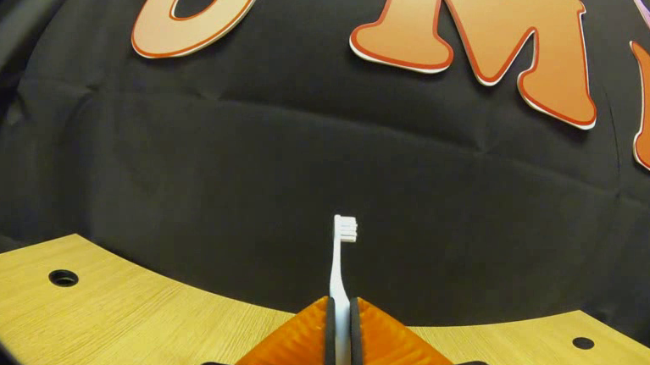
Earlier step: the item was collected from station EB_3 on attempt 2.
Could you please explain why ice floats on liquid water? Ice floats because it is less dense than liquid water.
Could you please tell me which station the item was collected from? EB_3
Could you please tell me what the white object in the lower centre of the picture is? A toothbrush
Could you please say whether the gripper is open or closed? Closed on an object
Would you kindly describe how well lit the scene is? The scene is lit well enough to see the main objects clearly, though the backdrop is dark.
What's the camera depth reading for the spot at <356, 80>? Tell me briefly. Somewhere near 11.7 inches.
